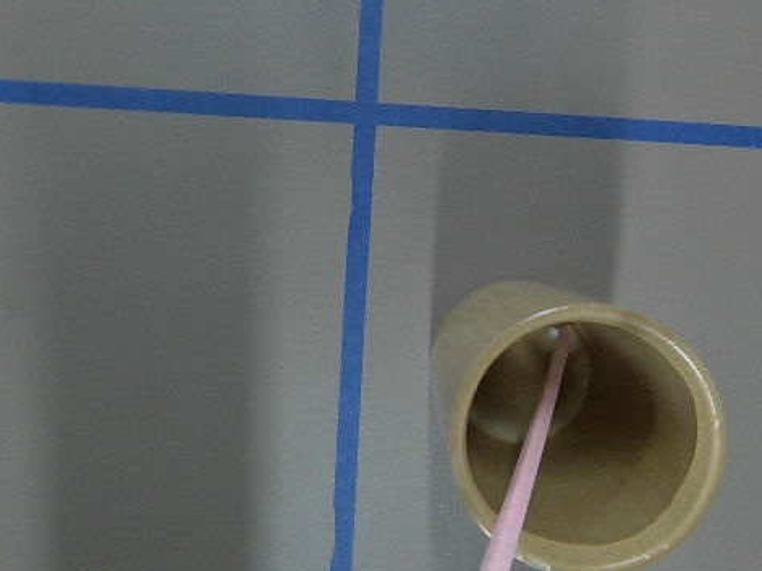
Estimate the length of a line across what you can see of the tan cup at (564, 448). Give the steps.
Actual size ≈ 7.9 cm
Opposite edges: (528, 564), (609, 306)
Apparent size = √((609 − 528)² + (564 − 306)²) = 270 px
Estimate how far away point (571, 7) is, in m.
0.341
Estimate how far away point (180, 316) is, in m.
0.336
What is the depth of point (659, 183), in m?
0.346
